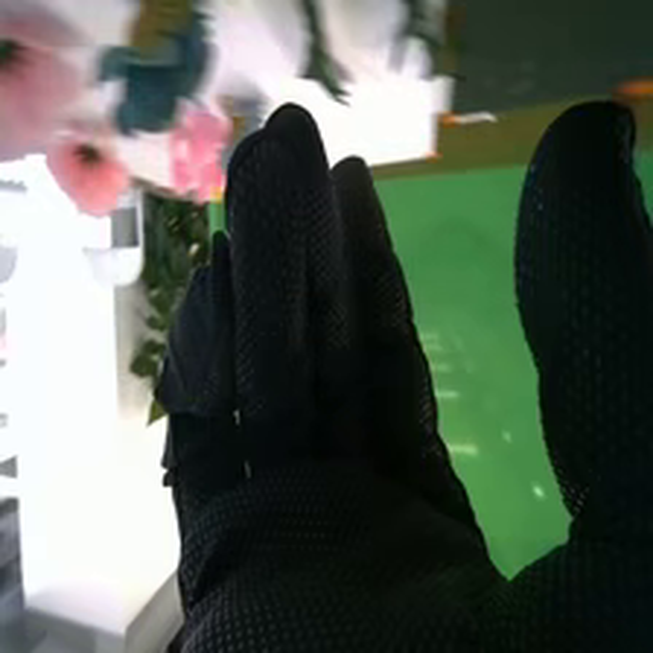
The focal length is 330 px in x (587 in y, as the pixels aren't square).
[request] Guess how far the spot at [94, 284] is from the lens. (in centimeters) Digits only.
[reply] 223.6
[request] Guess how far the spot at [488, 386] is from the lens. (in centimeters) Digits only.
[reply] 103.1
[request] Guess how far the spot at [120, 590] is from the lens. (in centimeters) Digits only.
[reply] 235.8
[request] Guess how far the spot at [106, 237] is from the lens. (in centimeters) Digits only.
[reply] 220.1
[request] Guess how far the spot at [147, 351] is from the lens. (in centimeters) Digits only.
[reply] 243.1
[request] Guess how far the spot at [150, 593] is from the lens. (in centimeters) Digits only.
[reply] 259.4
